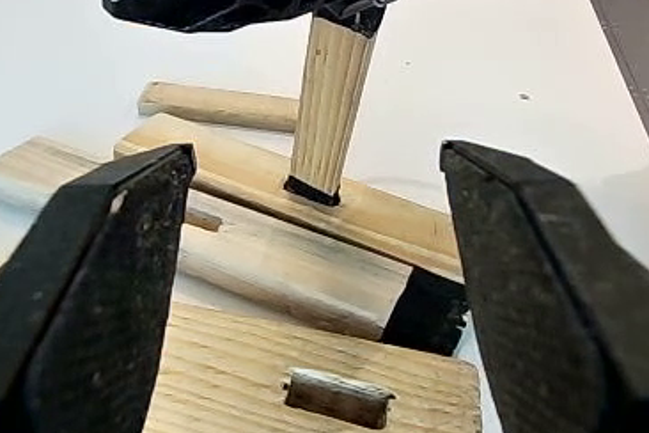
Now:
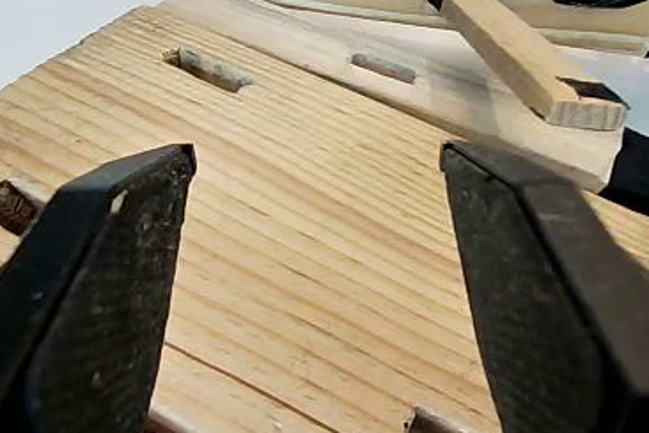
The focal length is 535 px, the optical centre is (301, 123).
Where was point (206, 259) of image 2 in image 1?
out of view
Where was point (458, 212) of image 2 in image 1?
on the gripper
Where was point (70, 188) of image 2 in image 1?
on the gripper
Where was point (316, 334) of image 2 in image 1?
out of view
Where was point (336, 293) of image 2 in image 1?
out of view
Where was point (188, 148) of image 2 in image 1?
on the gripper
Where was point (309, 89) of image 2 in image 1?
hidden
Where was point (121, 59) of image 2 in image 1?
out of view
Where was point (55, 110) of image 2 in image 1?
out of view
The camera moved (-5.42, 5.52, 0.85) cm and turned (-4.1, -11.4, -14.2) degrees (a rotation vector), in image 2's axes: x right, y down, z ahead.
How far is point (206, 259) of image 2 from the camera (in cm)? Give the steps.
Same point in image 1: out of view, so can't triangulate
Estimated depth ≈ 16.0 cm
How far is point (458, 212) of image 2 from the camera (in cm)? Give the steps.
Same point in image 1: it moves with the camera, so can't triangulate
Estimated depth ≈ 9.3 cm
